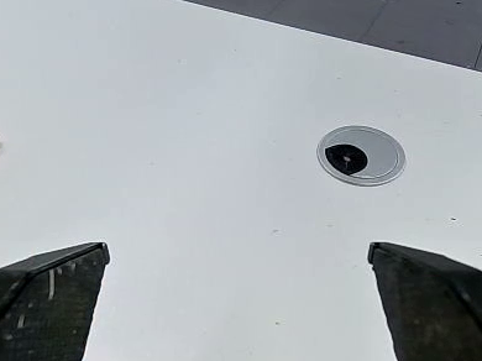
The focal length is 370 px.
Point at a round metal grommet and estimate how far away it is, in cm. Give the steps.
Pixel: (360, 155)
Edges: (318, 156), (404, 156)
Apparent size = 404 - 318 = 86 px
Physical size ≈ 5.8 cm
Depth = focal length × physical size / apparent size = 370 × 5.8 / 86 = 25.0 cm
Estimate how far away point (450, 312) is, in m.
0.067
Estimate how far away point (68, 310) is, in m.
0.083
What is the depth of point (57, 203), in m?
0.240
